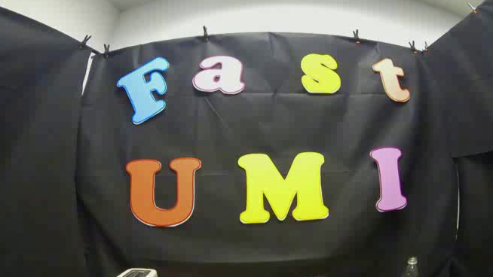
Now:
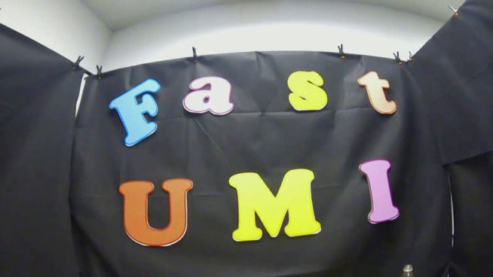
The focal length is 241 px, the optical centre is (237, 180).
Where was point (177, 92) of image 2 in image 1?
[187, 71]
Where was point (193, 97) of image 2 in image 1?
[203, 76]
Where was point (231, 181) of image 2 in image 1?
[240, 161]
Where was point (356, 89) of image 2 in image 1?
[370, 74]
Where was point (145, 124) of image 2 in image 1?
[153, 102]
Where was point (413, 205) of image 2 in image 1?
[421, 195]
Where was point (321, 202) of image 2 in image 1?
[330, 187]
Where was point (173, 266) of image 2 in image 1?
[178, 247]
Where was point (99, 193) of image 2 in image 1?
[105, 171]
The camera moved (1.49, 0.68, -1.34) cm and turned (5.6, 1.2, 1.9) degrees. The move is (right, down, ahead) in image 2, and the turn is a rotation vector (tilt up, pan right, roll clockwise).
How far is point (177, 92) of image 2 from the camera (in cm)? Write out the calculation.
Same point in image 1: (187, 71)
Lens distortion: too large to triangulate
Depth: about 105.0 cm
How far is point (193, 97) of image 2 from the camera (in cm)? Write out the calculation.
Same point in image 1: (203, 76)
Lens distortion: too large to triangulate
Depth: about 104.2 cm
